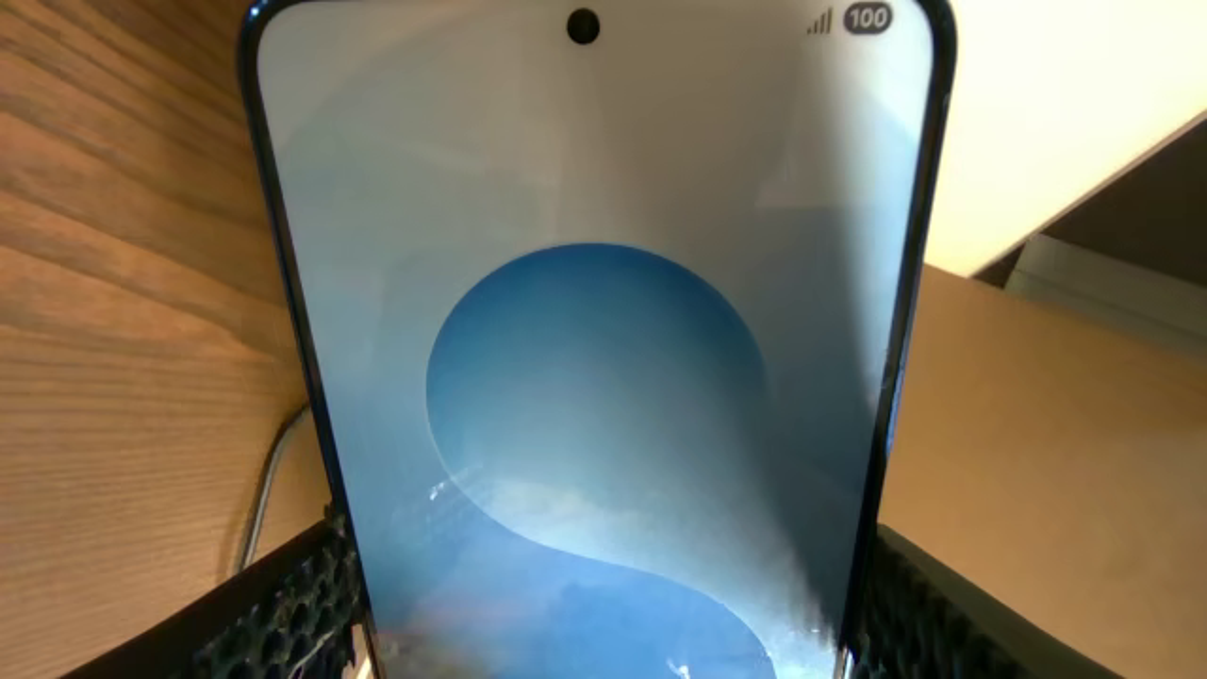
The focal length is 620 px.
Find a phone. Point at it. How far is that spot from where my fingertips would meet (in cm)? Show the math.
Where the fingertips would meet: at (602, 556), depth ≈ 9.5 cm
Phone: at (600, 187), depth ≈ 7.1 cm
Forward = object depth - fingertip depth = 7.1 - 9.5 = -2.4 cm
Right of the fingertips ≈ 0.0 cm
Down from the fingertips ≈ -5.1 cm
Total distance = sqrt(forward^2 + right^2 + down^2) = sqrt((-2.4)^2 + 0.0^2 + (-5.1)^2) = 5.6 cm
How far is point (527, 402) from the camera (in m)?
0.081
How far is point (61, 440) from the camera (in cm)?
19.9
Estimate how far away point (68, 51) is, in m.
0.158
